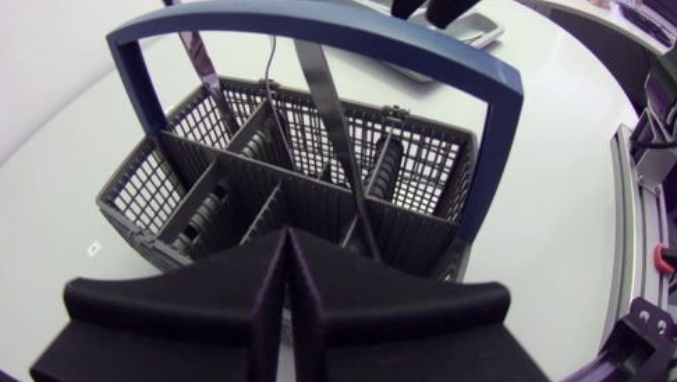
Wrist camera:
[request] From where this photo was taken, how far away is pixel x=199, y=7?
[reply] 4.1 inches
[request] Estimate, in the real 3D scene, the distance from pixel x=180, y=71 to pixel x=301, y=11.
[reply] 18.8 inches
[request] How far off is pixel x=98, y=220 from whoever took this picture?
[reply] 11.4 inches
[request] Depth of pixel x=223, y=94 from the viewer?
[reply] 9.7 inches
